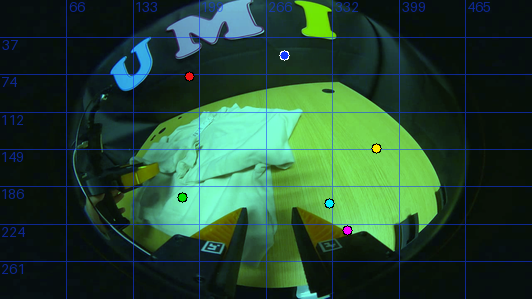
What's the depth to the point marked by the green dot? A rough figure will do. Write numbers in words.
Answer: two hundred thirty-four millimetres
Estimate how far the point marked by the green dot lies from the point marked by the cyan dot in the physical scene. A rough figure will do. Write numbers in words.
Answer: two hundred ninety-two millimetres
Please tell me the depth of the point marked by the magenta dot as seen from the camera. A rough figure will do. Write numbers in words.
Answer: one hundred forty-two millimetres
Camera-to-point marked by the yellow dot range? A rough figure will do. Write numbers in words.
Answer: two hundred thirty millimetres
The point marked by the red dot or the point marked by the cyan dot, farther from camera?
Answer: the point marked by the red dot
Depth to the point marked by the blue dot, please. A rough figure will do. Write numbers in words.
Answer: four hundred seventeen millimetres
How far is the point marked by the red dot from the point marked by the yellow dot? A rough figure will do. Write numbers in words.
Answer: seven hundred thirty-two millimetres
